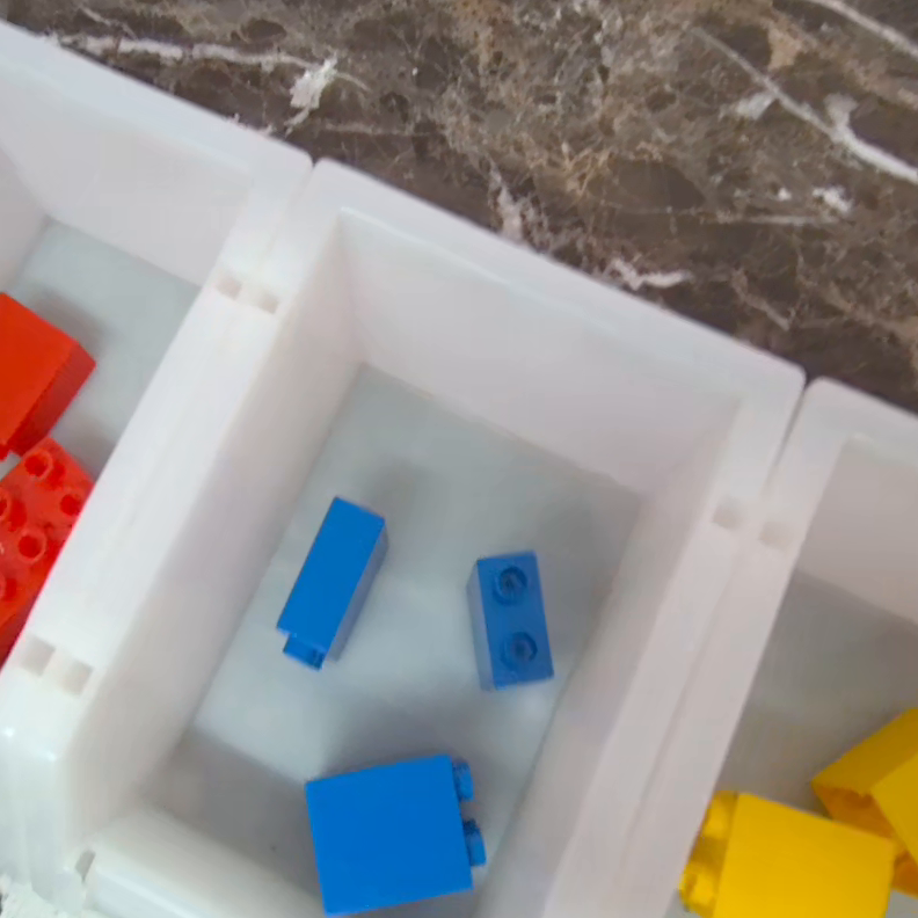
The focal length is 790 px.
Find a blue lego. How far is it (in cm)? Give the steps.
Pixel: (400, 850)
Endpoints: (314, 850), (470, 819)
Apparent size = √((470 − 314)² + (850 − 819)²) = 159 px
Real size ≈ 4.0 cm
Depth = focal length × real size ÷ apparent size = 790 × 4.0 ÷ 159 = 19.9 cm
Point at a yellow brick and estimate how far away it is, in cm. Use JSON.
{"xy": [786, 879], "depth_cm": 19.2}
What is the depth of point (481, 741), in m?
0.234
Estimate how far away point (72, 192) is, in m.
0.242
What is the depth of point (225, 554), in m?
0.203
